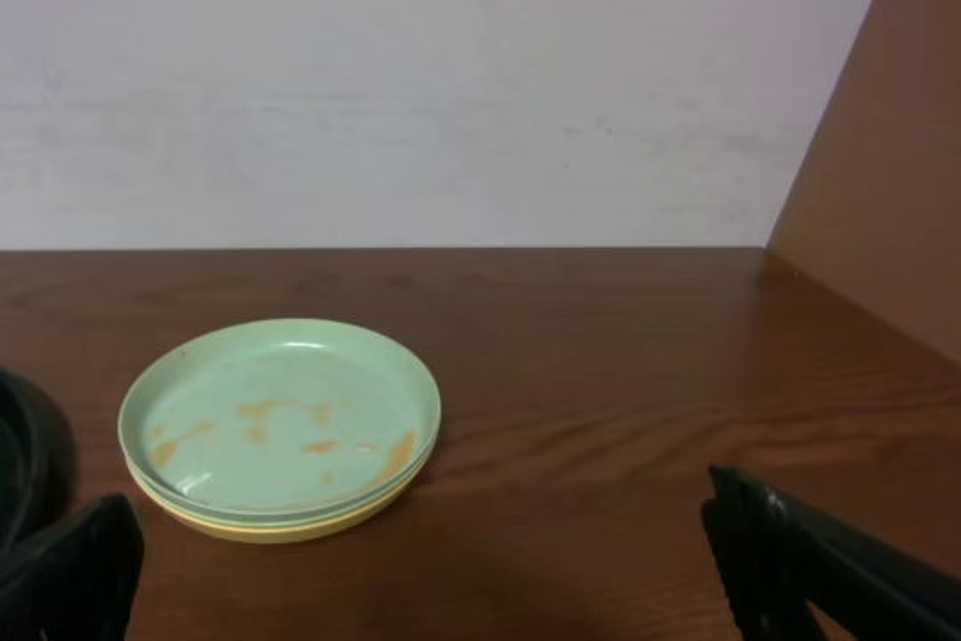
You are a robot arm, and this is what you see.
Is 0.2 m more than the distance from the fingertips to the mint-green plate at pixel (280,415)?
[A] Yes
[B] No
[B] No
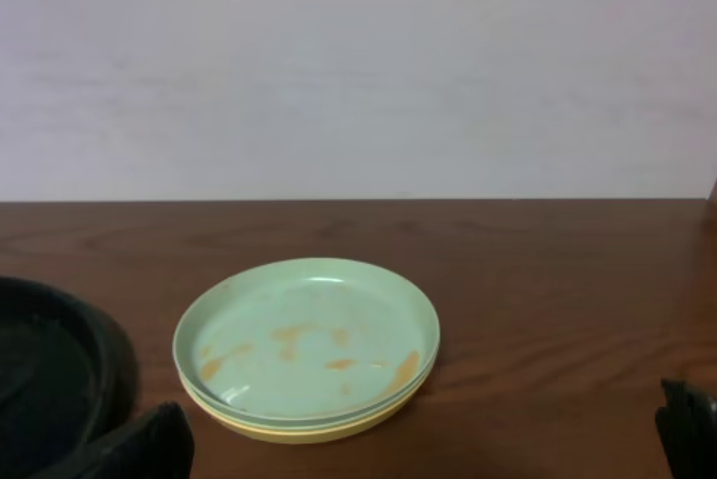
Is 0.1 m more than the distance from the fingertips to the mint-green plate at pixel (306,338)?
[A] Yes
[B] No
[B] No
